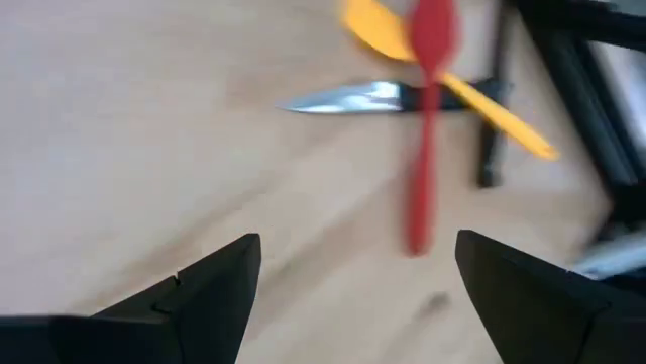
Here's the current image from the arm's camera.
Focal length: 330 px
Relative to where the gripper currently aims, the yellow spatula at (444, 78) lies 8.2cm right and 4.7cm up.
Taken left-right from the claw, the red spoon at (427, 120) is located 6.6cm right.
For the jaws to point directly at the knife blade at (347, 98), the camera frame direction is up.
Along where the gripper points, the separation between its tips and the yellow spatula at (444, 78) is 17.2cm.
The forward distance from the fingertips along the approach axis to the knife blade at (347, 98) is 14.6cm.
